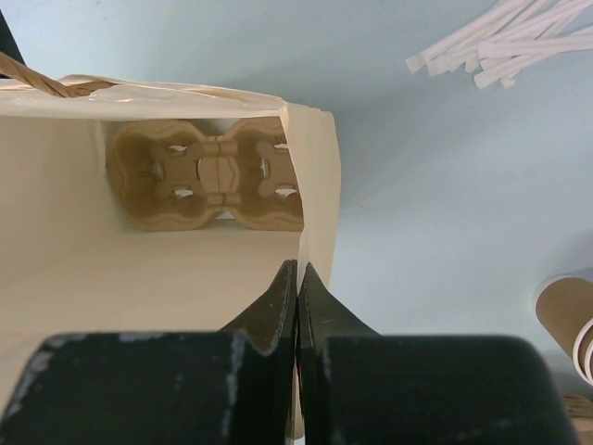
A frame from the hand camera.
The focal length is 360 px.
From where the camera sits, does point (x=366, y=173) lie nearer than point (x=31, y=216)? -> No.
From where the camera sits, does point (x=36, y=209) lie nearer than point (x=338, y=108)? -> Yes.
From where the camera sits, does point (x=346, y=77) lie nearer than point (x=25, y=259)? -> No.
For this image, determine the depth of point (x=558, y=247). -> 38.5 cm.
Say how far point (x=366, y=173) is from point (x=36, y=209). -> 28.6 cm.
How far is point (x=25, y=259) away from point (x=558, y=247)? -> 48.6 cm.
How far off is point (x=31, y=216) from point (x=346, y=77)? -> 29.0 cm.
